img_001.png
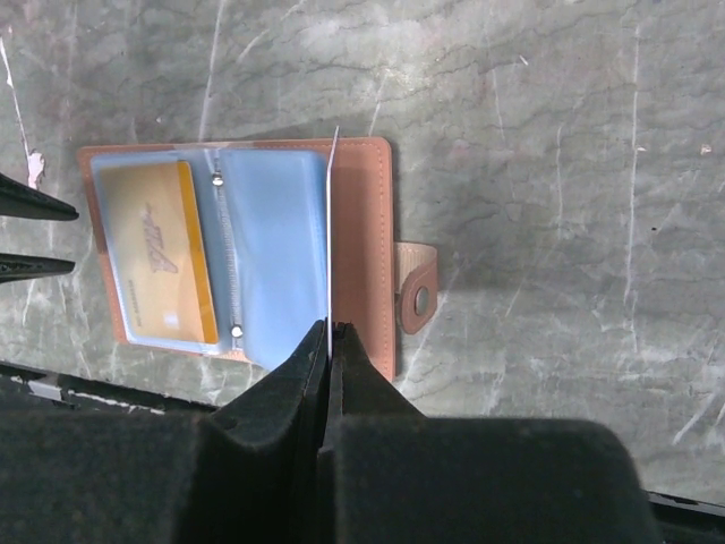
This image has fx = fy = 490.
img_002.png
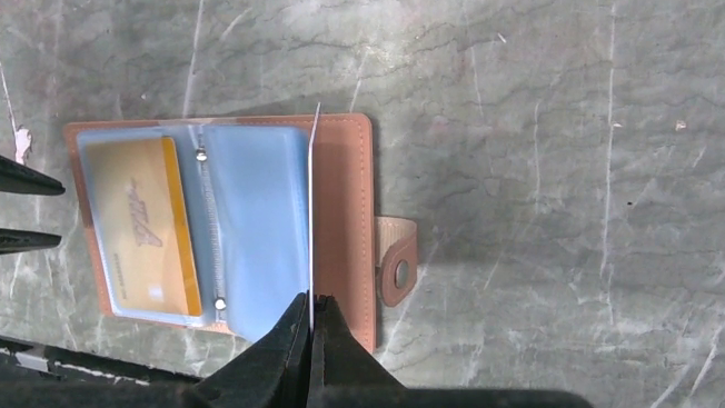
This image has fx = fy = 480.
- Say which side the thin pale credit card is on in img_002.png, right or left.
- Left
